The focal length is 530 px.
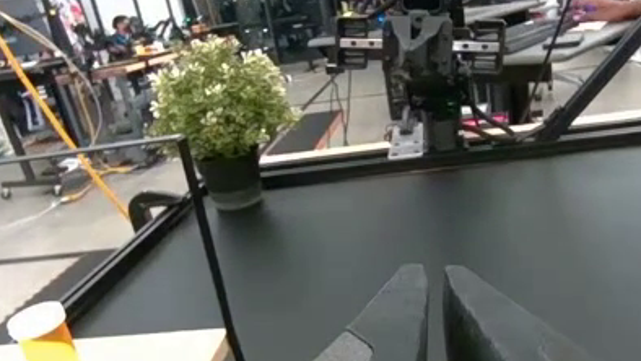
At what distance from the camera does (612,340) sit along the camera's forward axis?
33.0 centimetres

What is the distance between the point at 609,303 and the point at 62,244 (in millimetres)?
3434

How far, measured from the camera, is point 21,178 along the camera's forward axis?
489.5 centimetres

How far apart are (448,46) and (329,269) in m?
0.26

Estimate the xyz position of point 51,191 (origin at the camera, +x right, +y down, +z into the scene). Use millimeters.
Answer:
(-2191, 95, 4594)

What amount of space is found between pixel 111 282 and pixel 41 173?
472.0 centimetres

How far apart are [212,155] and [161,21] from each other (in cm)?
485.6

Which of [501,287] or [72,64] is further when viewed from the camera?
[72,64]

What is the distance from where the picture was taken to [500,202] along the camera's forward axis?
22.97 inches

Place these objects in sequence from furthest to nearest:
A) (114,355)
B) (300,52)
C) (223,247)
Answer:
(300,52), (223,247), (114,355)

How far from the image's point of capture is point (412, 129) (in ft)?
2.62

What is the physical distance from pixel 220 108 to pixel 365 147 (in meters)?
0.28

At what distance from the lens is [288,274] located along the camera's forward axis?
0.53 meters

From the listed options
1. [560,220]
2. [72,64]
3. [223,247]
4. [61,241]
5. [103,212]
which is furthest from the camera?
[72,64]

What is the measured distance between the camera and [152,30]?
5.04 meters

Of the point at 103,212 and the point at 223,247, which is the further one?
the point at 103,212

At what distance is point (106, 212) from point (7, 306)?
3.750 feet

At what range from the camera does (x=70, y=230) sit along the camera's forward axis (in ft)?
11.65

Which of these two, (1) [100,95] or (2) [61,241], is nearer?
(2) [61,241]

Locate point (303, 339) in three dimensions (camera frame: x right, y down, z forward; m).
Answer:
(-0.013, 0.125, 0.413)

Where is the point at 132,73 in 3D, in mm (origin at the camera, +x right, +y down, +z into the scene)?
(-1688, -963, 5059)

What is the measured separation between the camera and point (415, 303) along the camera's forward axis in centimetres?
8.3

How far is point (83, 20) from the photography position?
15.868 ft
